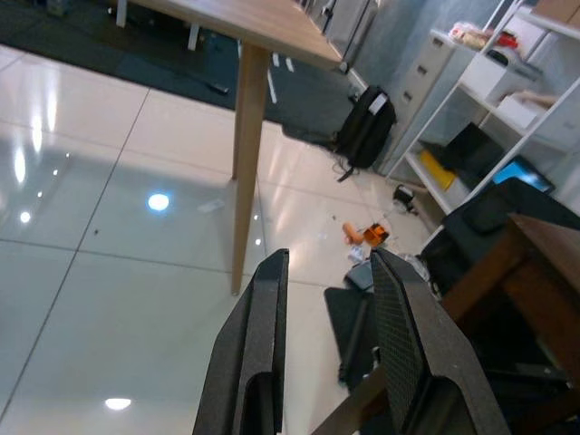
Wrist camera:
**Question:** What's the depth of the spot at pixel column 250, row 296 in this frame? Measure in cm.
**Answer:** 8.6cm

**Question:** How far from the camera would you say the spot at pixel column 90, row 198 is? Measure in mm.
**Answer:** 1102mm

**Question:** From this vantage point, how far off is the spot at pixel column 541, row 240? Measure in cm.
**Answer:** 42.2cm

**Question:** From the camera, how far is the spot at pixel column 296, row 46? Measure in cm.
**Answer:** 63.4cm

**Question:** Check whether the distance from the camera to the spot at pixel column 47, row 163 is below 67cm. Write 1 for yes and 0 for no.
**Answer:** 0

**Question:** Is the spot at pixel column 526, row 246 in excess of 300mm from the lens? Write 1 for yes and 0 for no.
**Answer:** 1

